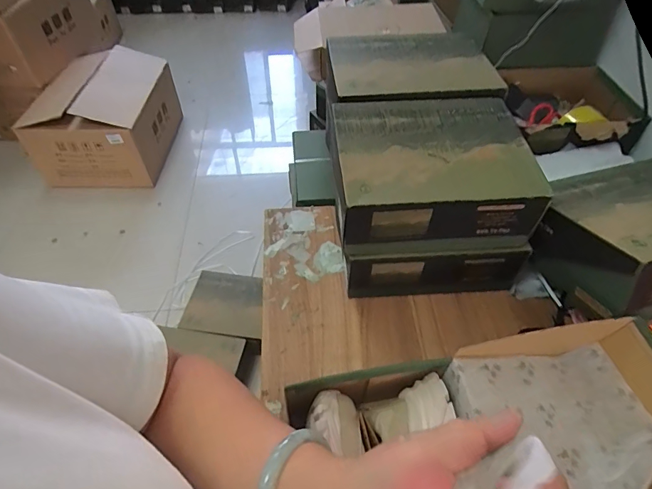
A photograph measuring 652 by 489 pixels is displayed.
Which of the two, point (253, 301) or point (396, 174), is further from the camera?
point (253, 301)

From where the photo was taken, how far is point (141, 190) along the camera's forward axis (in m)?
2.139

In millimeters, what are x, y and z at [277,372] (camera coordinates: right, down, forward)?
(-85, 224, 720)

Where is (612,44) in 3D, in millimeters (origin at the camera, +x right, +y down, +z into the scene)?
(755, -528, 1089)

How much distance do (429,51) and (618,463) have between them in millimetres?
792

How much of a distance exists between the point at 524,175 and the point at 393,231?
222 millimetres

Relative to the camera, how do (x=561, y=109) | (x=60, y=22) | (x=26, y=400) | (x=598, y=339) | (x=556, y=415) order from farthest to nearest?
(x=60, y=22), (x=561, y=109), (x=598, y=339), (x=556, y=415), (x=26, y=400)

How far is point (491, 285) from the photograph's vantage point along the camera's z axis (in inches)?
31.97

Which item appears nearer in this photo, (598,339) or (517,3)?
(598,339)

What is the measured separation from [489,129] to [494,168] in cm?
10.5

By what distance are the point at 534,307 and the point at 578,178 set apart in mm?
260

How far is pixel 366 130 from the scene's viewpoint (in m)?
0.722

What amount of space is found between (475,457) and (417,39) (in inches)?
36.46

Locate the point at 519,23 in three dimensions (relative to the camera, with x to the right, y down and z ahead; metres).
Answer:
(0.464, -0.533, 0.992)

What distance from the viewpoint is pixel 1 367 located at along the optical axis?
0.639 ft

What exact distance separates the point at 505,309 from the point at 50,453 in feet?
2.491

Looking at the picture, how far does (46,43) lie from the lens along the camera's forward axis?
2131 mm

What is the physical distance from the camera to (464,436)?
0.212 metres

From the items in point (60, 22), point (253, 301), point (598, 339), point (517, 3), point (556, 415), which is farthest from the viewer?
point (60, 22)

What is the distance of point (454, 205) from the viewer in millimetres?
637

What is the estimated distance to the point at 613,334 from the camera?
63.9cm

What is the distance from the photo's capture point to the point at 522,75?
3.823 feet

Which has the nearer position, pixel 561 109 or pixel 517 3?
pixel 517 3
